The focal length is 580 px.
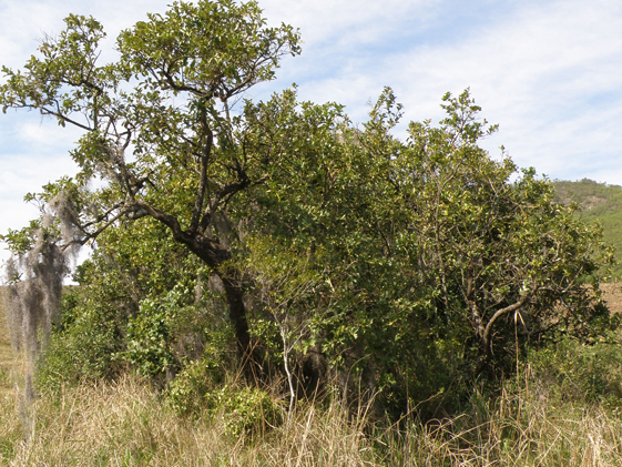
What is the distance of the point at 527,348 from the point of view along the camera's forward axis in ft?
30.8

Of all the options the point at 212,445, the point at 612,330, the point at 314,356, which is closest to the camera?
the point at 212,445

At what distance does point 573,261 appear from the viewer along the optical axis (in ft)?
30.3

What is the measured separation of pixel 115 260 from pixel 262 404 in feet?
16.6

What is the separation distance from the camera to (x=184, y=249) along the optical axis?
9467 mm

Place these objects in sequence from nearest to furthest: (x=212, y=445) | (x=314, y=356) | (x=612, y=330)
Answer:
1. (x=212, y=445)
2. (x=314, y=356)
3. (x=612, y=330)

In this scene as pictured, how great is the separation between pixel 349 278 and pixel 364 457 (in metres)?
2.37

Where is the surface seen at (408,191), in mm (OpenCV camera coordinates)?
(1692, -734, 10079)

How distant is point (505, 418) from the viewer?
760 cm

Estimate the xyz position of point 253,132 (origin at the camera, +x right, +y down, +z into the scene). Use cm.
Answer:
(-88, -154, 875)

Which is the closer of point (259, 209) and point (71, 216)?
point (71, 216)

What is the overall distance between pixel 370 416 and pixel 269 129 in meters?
4.29

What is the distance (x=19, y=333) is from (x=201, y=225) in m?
2.69

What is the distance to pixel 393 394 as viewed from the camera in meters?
8.22

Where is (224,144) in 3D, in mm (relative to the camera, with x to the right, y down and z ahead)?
(-1203, -1233, 7972)

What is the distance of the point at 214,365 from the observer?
820 centimetres

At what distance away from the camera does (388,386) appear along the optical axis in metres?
8.14

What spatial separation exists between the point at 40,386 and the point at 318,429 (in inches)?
249

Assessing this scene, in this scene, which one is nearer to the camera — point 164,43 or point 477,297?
point 164,43

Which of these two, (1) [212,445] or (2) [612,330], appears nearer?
(1) [212,445]

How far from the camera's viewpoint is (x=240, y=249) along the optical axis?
7977 millimetres

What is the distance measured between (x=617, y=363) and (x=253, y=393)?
7225mm

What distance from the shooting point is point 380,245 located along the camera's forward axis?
932 cm
